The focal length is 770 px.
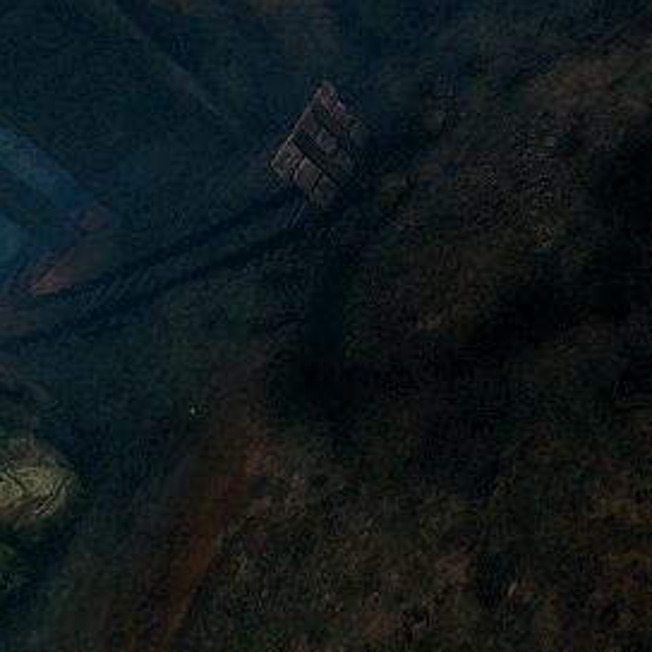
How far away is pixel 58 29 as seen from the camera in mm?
10020

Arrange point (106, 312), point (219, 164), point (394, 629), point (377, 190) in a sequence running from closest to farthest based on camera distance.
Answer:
point (394, 629) → point (377, 190) → point (106, 312) → point (219, 164)

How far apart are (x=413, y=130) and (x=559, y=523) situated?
162 inches

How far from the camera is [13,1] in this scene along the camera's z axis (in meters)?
9.81

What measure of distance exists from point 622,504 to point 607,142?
2.20 meters

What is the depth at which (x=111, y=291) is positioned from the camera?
9.97m

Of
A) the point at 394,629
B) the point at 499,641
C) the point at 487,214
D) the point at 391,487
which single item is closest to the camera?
the point at 499,641

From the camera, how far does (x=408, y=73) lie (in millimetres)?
7633

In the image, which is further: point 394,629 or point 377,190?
point 377,190

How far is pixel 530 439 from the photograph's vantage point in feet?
11.2

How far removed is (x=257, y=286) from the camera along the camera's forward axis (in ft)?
22.0

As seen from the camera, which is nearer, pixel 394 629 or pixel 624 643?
pixel 624 643

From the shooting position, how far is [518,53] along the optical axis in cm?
576

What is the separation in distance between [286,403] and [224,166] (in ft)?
19.0

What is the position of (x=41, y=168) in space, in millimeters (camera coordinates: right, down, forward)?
(-6102, -3650, 18340)

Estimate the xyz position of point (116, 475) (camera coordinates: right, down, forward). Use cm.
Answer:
(-137, 94, 615)

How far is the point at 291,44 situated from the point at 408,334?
249 inches

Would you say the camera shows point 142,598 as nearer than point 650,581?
No

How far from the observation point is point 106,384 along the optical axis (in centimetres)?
763

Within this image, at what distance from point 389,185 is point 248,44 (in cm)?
534

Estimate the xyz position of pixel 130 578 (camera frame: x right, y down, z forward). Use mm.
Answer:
(-1012, 1329, 5086)

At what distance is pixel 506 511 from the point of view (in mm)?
3262

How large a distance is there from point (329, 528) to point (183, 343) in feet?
10.1
